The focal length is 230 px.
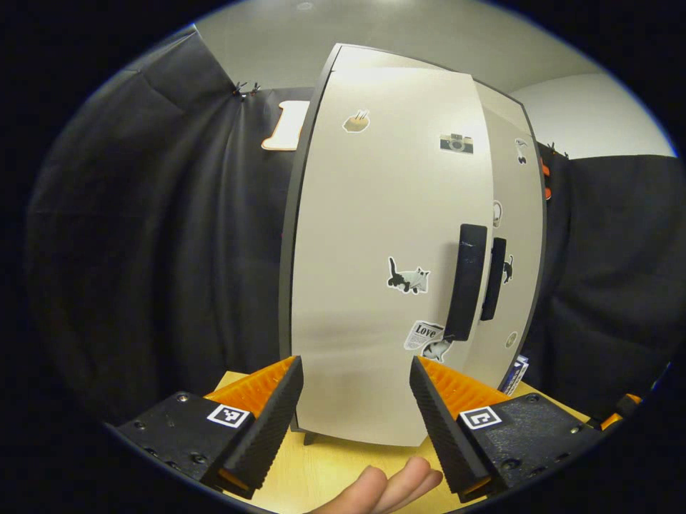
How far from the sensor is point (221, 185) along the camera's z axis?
655mm

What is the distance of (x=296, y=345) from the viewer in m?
0.236

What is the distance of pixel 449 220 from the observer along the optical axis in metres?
0.223

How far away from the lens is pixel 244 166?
67.8 cm

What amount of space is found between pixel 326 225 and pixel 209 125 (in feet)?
2.121

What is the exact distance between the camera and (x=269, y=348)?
0.766 metres

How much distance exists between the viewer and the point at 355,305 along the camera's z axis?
0.234 metres

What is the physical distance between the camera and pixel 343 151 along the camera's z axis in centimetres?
22.3

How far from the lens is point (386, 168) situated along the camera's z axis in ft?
0.734

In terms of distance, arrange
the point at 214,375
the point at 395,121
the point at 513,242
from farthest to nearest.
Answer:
the point at 214,375, the point at 513,242, the point at 395,121

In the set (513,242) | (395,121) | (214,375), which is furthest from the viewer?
(214,375)

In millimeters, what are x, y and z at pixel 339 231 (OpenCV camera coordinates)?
(-3, -29, 229)

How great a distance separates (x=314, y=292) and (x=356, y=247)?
6.8 cm

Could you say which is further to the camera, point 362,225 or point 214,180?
point 214,180

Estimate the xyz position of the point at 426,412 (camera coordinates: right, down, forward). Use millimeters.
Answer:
(42, 93, 87)

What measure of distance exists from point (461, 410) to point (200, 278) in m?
0.714

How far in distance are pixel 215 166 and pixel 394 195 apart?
0.656 metres

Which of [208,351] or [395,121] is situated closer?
[395,121]

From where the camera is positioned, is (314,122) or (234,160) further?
(234,160)

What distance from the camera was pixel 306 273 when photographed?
0.231 m

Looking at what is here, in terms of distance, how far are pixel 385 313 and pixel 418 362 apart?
0.105 m

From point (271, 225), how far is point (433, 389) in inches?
28.31

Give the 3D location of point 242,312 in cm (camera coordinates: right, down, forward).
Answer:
(-36.1, 22.2, 73.7)
